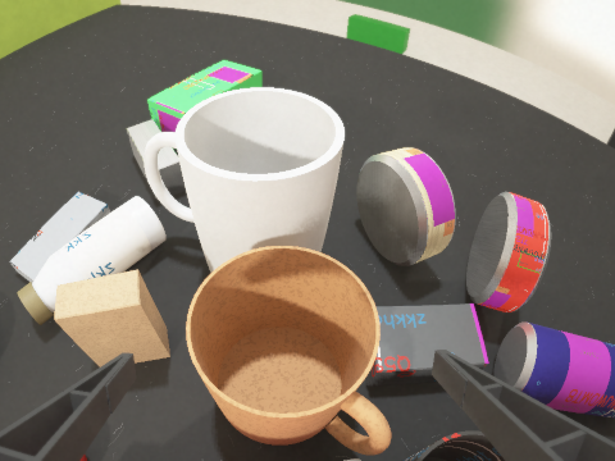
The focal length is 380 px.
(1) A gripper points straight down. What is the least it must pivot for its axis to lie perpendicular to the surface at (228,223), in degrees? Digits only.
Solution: 89
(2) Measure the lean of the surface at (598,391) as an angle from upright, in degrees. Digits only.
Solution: 42
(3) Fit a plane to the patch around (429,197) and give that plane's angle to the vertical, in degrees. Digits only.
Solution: 54
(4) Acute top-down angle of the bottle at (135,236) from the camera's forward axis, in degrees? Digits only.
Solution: 34
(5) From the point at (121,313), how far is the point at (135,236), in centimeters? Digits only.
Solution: 8.9
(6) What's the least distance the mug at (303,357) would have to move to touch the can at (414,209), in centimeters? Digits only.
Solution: 7.6
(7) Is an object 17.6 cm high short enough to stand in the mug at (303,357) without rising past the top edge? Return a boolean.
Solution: False
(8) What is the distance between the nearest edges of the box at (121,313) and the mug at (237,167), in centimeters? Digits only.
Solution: 4.6
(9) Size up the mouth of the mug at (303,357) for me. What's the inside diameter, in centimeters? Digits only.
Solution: 8.1
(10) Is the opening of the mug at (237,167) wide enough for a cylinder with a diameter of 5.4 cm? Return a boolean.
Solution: True
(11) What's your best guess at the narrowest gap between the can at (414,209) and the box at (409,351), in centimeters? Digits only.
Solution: 3.3
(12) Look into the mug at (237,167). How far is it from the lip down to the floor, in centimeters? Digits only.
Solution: 11.4
